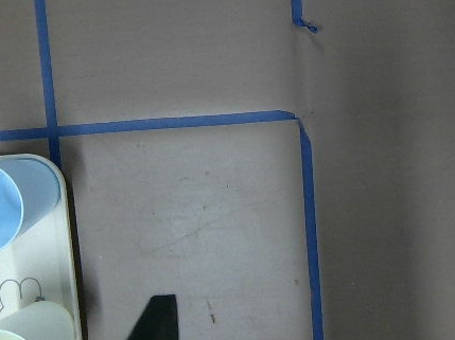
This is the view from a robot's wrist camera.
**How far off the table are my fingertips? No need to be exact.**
About 12 in

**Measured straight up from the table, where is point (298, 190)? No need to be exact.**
About 0 in

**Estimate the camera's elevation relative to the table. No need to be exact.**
About 18 in

